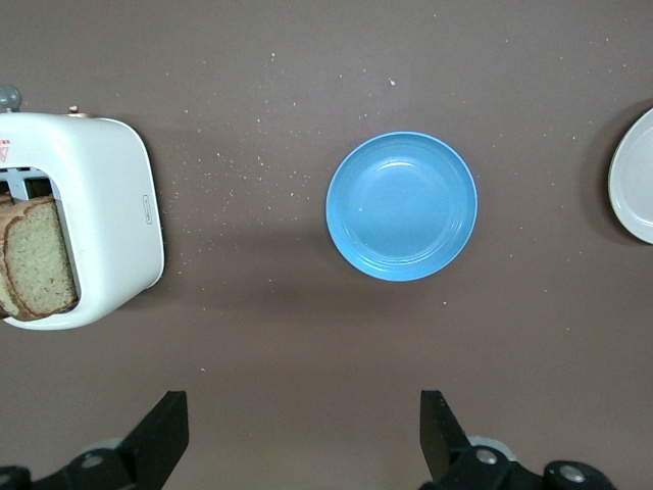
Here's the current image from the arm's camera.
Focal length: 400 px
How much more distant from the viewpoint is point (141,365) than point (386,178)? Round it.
0.08 m.

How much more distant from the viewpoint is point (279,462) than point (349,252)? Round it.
0.11 m.

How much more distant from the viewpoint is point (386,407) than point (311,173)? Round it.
0.09 m.

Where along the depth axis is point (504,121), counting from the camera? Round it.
0.51 m.

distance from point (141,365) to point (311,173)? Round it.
0.40 m.

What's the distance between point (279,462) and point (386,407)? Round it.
0.20 m.

